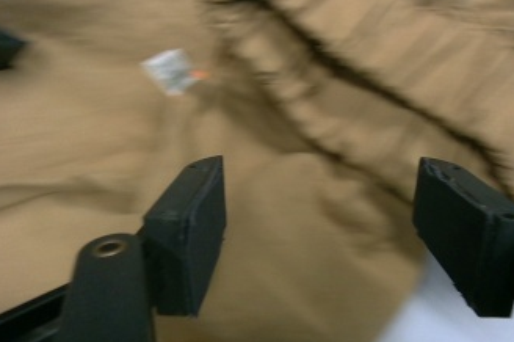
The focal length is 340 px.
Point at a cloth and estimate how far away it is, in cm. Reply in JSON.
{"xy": [77, 154], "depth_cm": 14.7}
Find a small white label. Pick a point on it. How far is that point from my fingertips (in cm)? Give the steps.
Where the fingertips would meet: pixel (317, 181), depth ≈ 11.2 cm
Small white label: pixel (170, 71), depth ≈ 17.8 cm
Ahead = object depth - fingertip depth = 17.8 - 11.2 = 6.6 cm
Right of the fingertips ≈ -7.2 cm
Down from the fingertips ≈ -5.3 cm
Distance = sqrt(ahead^2 + right^2 + down^2) = sqrt(6.6^2 + (-7.2)^2 + (-5.3)^2) = 11.1 cm
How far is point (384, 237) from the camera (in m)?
0.14
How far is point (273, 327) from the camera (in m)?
0.11
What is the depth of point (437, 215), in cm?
8.7
